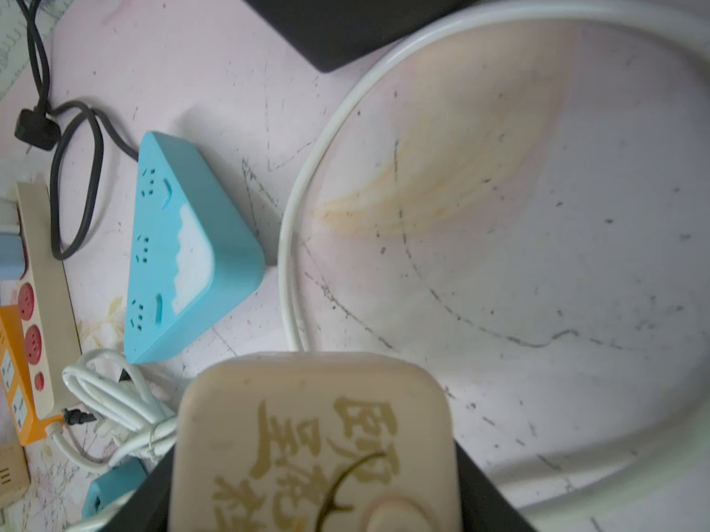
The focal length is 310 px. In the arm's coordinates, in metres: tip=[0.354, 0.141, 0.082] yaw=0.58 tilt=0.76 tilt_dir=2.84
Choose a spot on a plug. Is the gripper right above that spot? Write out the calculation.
Plug: at (38, 130)
Spot straight below the gripper: (383, 373)
Gap right in the picture ≈ -0.380 m
Gap up in the picture ≈ 0.197 m
Picture right, in the arm's axes = (cos(yaw), sin(yaw)) = (cos(0.58), sin(0.58)) = (0.836, 0.548)
Picture up, in the arm's axes = (-sin(yaw), cos(yaw)) = (-0.548, 0.836)
Move = gap right × picture right + gap up × picture up = -0.380 × (0.836, 0.548) + 0.197 × (-0.548, 0.836) = (-0.426, -0.044) m
New position = tip + move = (0.354, 0.141) + (-0.426, -0.044) = (-0.072, 0.097) m
Length of the move = √((-0.426)² + (-0.044)²) = 0.428 m
Lined up (within 0.02 m)? 0.428 ≥ 0.02, so no
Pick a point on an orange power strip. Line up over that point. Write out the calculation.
Orange power strip: at (4, 330)
Spot straight below the gripper: (383, 373)
Gap right in the picture ≈ -0.440 m
Gap up in the picture ≈ -0.012 m, after correcting for the viewing angle (in raw pixels, the point is above the landing spot)
Picture right, in the arm's axes = (cos(yaw), sin(yaw)) = (cos(0.58), sin(0.58)) = (0.836, 0.548)
Picture up, in the arm's axes = (-sin(yaw), cos(yaw)) = (-0.548, 0.836)
Move = gap right × picture right + gap up × picture up = -0.440 × (0.836, 0.548) + (-0.012) × (-0.548, 0.836) = (-0.361, -0.251) m
New position = tip + move = (0.354, 0.141) + (-0.361, -0.251) = (-0.007, -0.110) m
Length of the move = √((-0.361)² + (-0.251)²) = 0.440 m
Lined up already (within 0.02 m)? 0.440 ≥ 0.02, so no
